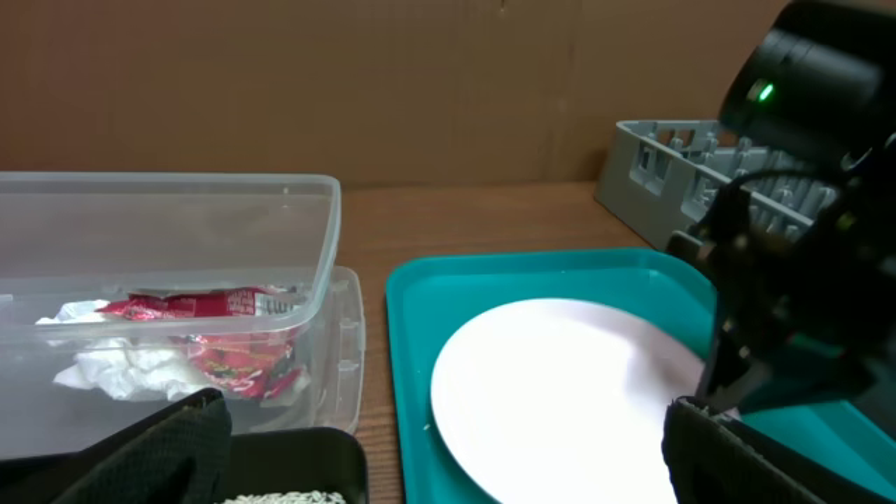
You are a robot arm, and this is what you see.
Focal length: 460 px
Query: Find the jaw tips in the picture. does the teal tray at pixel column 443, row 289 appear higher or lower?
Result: higher
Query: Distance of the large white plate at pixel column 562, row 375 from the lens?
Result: 324 mm
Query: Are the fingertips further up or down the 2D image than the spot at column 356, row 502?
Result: up
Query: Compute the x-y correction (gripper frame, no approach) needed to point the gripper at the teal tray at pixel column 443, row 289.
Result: 7 mm to the left, 140 mm down
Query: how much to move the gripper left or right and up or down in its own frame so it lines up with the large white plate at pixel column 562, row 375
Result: 80 mm to the right, 149 mm down
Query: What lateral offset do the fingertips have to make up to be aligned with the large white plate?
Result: 80 mm to the right
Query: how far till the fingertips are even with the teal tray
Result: 288 mm
